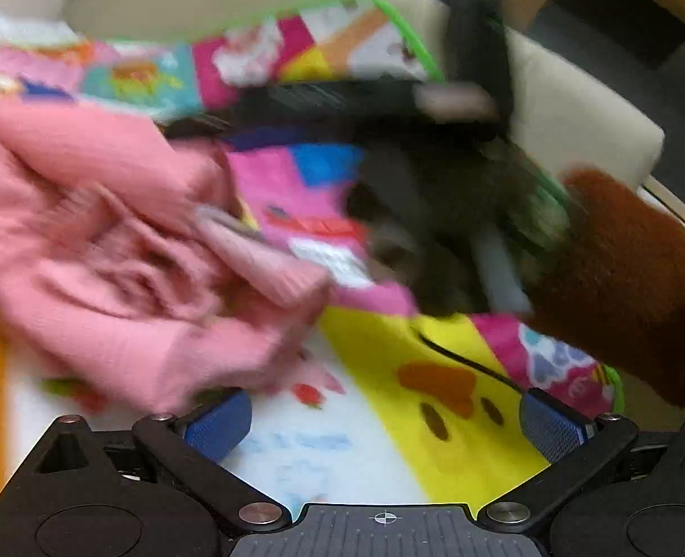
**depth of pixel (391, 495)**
Looks like 17.9cm.

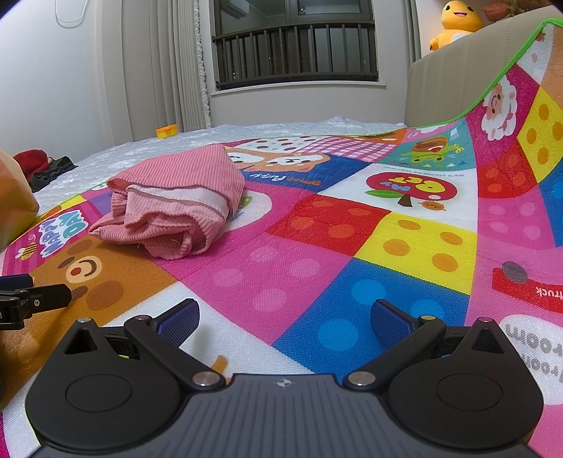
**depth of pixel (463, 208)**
Looks like 25.2cm.

